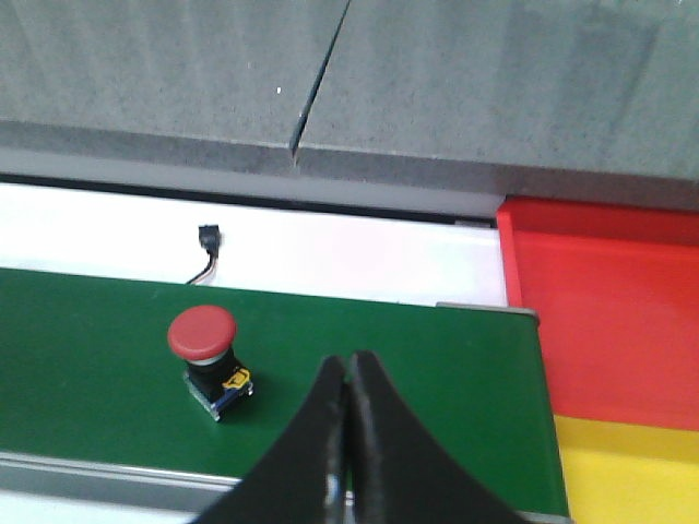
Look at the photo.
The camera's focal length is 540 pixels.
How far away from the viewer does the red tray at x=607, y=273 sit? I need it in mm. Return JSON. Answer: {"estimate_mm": 536}
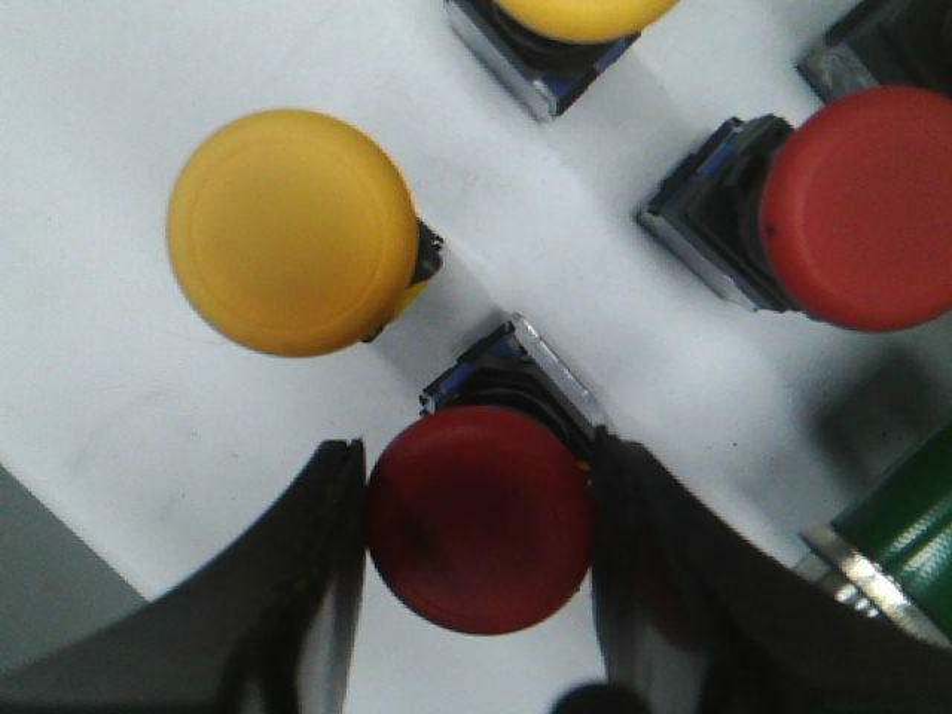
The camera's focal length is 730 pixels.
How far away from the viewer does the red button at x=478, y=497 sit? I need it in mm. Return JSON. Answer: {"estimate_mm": 114}
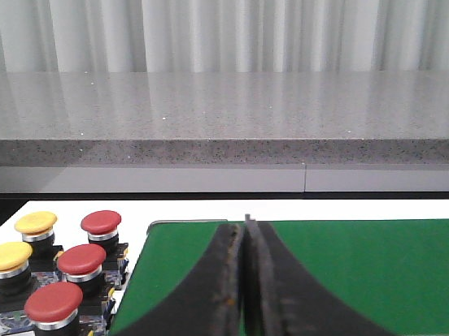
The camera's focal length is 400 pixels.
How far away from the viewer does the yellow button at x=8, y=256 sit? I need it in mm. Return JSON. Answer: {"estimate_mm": 337}
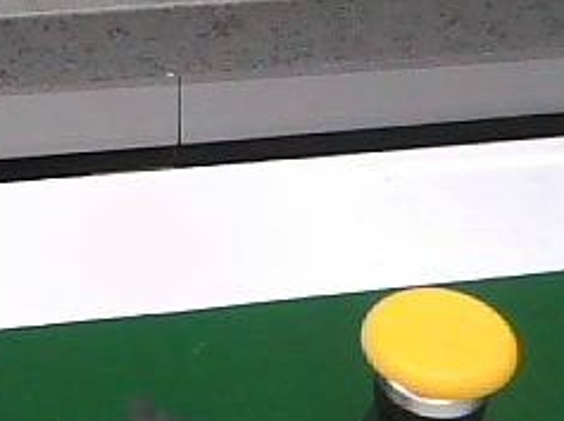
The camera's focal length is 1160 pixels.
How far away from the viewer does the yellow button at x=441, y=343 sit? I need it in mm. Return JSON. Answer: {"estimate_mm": 296}
